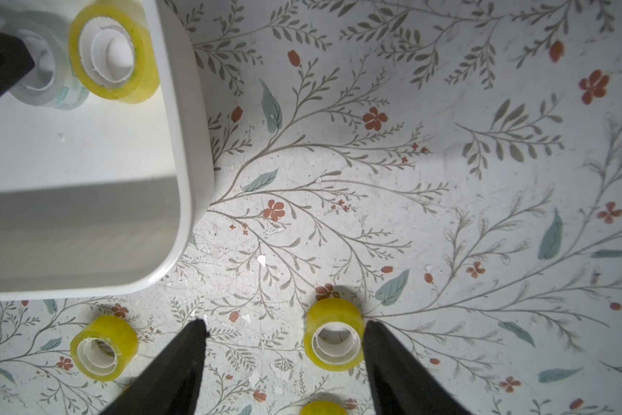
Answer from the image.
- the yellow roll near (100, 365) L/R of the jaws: Left.
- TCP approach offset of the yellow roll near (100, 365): 63 millimetres.
